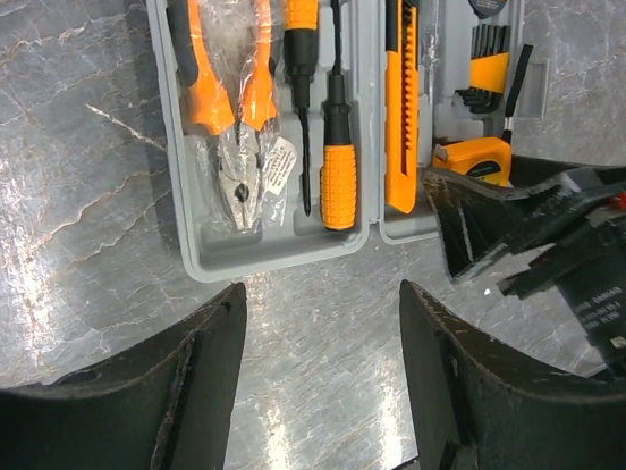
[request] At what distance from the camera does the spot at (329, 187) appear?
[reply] about 10.8 in
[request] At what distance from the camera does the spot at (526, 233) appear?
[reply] about 8.3 in
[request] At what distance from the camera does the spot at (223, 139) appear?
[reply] about 9.4 in
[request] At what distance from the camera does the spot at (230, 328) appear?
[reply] about 4.9 in
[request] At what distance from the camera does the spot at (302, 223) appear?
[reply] about 11.4 in
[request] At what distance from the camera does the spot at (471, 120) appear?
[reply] about 12.5 in
